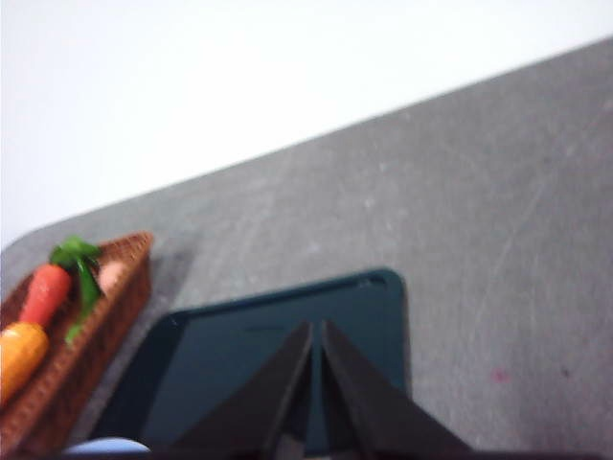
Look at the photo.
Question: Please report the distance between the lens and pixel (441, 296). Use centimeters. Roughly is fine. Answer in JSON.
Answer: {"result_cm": 35}

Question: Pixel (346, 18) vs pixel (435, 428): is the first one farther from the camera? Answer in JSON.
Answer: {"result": true}

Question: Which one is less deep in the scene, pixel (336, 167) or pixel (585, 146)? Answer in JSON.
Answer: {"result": "pixel (585, 146)"}

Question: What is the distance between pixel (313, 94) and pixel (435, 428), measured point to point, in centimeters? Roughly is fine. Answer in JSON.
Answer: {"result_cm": 71}

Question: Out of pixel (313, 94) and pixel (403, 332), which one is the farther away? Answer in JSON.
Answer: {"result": "pixel (313, 94)"}

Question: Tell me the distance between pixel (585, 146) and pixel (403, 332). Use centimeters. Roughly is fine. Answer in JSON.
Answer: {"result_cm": 28}

